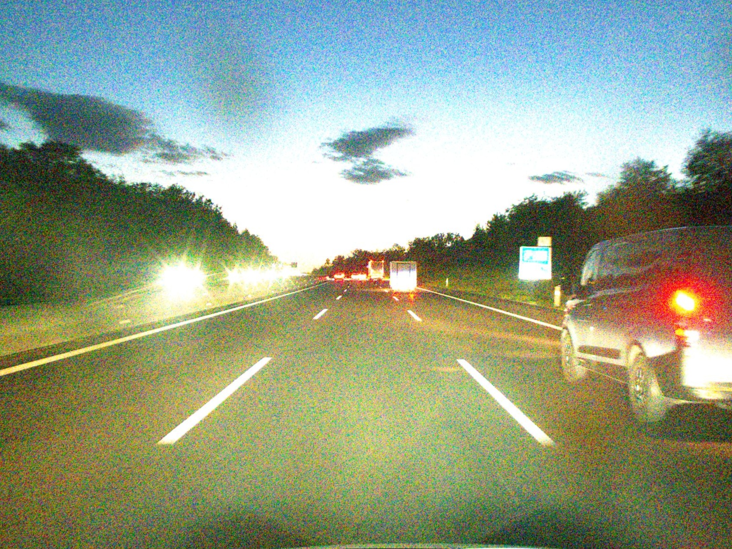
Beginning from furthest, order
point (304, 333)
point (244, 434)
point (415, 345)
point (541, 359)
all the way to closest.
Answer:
point (304, 333), point (415, 345), point (541, 359), point (244, 434)

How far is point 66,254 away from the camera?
7742cm

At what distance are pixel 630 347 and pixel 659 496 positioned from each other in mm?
3219

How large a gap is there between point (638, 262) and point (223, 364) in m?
6.95

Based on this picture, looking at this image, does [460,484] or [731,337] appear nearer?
[460,484]

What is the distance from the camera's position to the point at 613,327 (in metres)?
9.02

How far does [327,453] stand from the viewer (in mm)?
6312

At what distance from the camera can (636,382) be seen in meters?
8.31

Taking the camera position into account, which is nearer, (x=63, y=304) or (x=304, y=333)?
(x=63, y=304)

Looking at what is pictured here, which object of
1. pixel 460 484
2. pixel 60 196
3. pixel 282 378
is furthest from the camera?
pixel 60 196

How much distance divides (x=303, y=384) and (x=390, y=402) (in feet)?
5.92

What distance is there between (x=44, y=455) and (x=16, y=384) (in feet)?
14.3

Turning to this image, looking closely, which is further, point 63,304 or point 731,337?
point 63,304

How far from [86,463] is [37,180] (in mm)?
72710

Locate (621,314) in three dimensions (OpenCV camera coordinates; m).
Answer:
(3.00, 0.44, 8.58)

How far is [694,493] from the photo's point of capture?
5.24 metres

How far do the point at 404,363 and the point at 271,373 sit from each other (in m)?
2.51

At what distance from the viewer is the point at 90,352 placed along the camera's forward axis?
46.2 feet

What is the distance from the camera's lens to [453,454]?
20.7ft

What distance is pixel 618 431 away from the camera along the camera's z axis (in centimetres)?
737

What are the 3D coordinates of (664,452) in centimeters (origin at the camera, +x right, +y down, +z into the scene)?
(261, 149, 639)

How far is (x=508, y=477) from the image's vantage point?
5443mm

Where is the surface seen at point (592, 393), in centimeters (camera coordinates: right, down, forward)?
(298, 149, 963)
